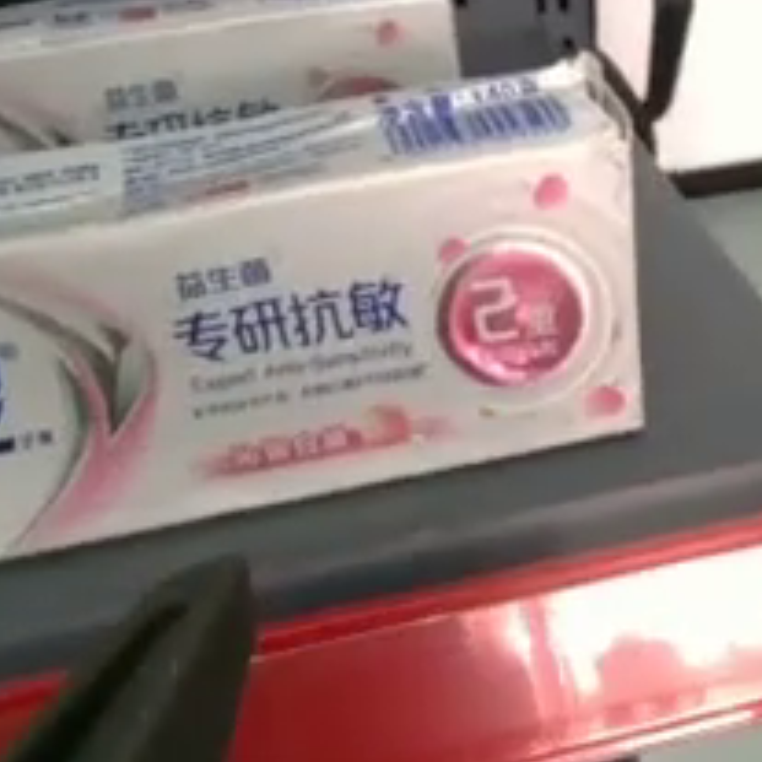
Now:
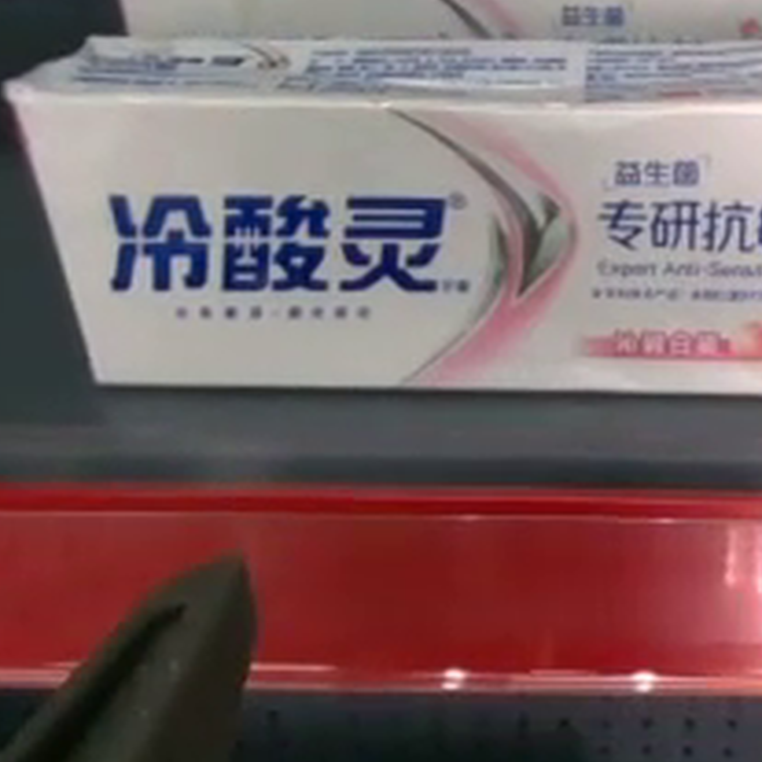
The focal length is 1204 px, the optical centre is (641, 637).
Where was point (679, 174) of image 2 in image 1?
[248, 275]
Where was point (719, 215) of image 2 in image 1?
[305, 307]
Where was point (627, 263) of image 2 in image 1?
[221, 375]
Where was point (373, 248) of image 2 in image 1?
out of view
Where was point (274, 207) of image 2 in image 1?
out of view
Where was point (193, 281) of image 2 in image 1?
out of view
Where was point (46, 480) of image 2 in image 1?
out of view
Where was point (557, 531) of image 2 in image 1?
hidden
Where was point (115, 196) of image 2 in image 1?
out of view
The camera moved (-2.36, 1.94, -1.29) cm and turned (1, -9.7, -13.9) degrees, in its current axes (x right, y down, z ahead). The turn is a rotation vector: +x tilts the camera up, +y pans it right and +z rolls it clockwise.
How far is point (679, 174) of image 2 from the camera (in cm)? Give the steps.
Same point in image 1: (248, 275)
Lens distortion: small
With the camera's turn undone = (248, 275) rotated by (-1, 9.7, 13.9) degrees = (554, 253)
Disparity in x = 554 - 679 = -125 px
Pixels from centre = 554 - 641 = -87 px
Depth = (focal length * move right - pixels from centre * move ahead) / disparity = (1204 * (-2.36) - (-87) * (-1.29)) / (-125) = (-2841.44 - 112.23) / (-125) = -2953.67 / (-125) = 23.6 cm
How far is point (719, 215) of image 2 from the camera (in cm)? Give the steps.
Same point in image 1: (305, 307)
Lens distortion: small
With the camera's turn undone = (305, 307) rotated by (-1, 9.7, 13.9) degrees = (599, 293)
Disparity in x = 599 - 719 = -120 px
Pixels from centre = 599 - 641 = -42 px
Depth = (focal length * move right - pixels from centre * move ahead) / disparity = (1204 * (-2.36) - (-42) * (-1.29)) / (-120) = (-2841.44 - 54.18) / (-120) = -2895.62 / (-120) = 24.1 cm
